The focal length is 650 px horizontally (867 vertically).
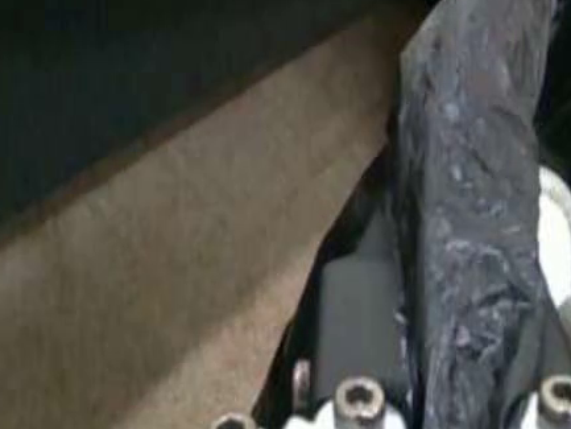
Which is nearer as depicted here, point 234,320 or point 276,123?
point 234,320

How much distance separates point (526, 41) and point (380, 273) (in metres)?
0.053

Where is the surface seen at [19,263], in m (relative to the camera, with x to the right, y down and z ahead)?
(-0.224, 0.032, 0.568)

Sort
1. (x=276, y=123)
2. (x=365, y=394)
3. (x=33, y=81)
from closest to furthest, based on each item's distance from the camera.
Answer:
(x=365, y=394)
(x=33, y=81)
(x=276, y=123)

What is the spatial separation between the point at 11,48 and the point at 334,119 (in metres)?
0.564

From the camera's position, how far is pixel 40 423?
49.6 cm

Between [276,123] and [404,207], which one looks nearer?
[404,207]

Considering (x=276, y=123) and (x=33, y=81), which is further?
(x=276, y=123)

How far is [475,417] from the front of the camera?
0.091 meters

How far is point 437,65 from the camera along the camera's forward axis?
12.6 cm

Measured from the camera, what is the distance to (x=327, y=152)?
0.779 metres

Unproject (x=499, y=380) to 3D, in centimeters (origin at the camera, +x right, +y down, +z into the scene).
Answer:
(3.2, 1.9, 9.3)

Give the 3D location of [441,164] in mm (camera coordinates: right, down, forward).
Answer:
(28, -7, 112)

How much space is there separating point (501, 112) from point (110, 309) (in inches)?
19.46

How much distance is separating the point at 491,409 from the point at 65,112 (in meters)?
0.279

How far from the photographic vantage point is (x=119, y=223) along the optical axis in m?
0.625

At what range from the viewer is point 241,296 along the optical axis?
0.620m

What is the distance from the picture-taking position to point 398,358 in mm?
99

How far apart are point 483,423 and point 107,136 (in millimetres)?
303

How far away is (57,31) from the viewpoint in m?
0.298

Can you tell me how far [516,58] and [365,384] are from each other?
0.065m

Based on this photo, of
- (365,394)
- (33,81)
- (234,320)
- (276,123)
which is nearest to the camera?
(365,394)

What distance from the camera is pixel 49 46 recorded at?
29.8 cm
